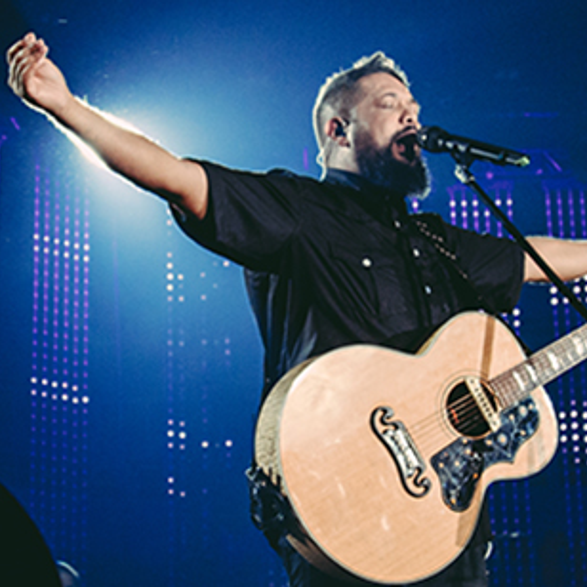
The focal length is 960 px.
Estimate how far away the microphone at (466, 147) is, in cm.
256.6
